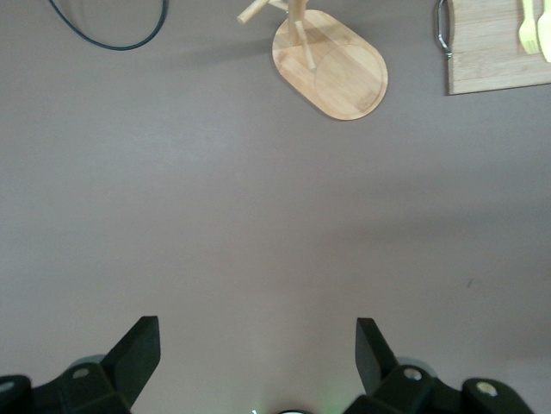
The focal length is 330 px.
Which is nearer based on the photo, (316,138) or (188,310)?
(316,138)

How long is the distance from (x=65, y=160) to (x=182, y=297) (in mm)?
349

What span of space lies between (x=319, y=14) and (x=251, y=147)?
25.7 cm

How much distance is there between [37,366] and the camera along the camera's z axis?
2.348 feet

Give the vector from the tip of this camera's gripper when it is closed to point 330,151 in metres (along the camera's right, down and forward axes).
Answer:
(0.106, -0.172, 0.453)

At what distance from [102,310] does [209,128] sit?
437mm

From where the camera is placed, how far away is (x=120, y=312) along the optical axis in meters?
0.687

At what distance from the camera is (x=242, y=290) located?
669 mm

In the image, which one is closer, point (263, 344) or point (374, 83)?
point (374, 83)

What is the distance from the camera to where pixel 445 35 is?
0.573 meters

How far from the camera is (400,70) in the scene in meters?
0.590

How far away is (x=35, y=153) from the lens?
2.093 ft

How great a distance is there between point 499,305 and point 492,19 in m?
0.523

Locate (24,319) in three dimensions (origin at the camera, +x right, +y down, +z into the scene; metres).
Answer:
(-0.535, 0.229, 0.697)

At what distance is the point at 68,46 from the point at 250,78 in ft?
1.115

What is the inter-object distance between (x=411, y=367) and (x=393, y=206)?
55.2cm

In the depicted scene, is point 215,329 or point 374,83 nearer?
point 374,83

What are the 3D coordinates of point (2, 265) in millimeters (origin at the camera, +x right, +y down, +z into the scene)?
(-566, 112, 679)

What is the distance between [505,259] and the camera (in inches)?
25.12

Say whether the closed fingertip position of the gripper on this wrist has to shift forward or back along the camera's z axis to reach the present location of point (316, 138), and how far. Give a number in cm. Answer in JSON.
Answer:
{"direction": "forward", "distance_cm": 45.0}

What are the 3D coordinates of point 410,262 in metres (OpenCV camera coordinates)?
(0.256, 0.101, 0.646)

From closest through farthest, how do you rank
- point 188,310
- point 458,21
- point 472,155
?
point 458,21 < point 472,155 < point 188,310

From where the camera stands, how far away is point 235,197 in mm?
638

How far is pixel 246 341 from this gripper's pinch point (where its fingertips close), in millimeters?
565

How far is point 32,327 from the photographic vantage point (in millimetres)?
700

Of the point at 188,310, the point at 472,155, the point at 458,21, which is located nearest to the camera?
the point at 458,21

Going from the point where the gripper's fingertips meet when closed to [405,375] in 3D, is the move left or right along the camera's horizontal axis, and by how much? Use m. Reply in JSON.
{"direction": "right", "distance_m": 0.050}
